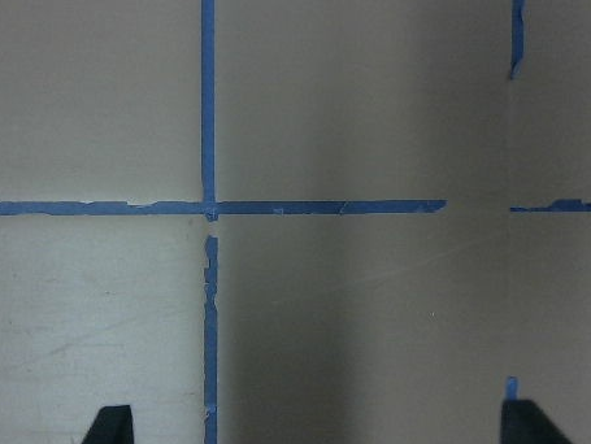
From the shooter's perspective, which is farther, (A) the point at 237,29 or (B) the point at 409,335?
(B) the point at 409,335

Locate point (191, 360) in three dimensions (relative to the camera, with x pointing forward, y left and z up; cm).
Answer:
(46.8, 8.1, -10.7)

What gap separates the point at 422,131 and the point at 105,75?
24.9 cm

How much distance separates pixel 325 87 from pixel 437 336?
0.216 meters

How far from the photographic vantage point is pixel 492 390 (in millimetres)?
497

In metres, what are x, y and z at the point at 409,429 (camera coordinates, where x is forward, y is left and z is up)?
(0.491, -0.090, -0.165)

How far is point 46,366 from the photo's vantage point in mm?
455

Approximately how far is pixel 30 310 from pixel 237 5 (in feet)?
0.923

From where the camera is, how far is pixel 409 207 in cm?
48.0

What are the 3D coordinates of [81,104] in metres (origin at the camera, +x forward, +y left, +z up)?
(0.446, 0.162, 0.089)

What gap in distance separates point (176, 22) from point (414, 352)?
0.318 metres

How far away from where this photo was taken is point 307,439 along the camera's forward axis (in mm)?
482

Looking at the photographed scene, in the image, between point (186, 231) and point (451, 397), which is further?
point (451, 397)

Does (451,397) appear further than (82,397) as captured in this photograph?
Yes

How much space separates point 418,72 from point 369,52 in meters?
0.042

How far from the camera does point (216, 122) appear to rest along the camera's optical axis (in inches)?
18.06

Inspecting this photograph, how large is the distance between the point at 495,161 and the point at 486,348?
150mm

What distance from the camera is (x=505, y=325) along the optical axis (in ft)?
1.624

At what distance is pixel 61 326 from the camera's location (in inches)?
17.90

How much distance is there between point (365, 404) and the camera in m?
0.485

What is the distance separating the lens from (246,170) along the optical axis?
464 millimetres
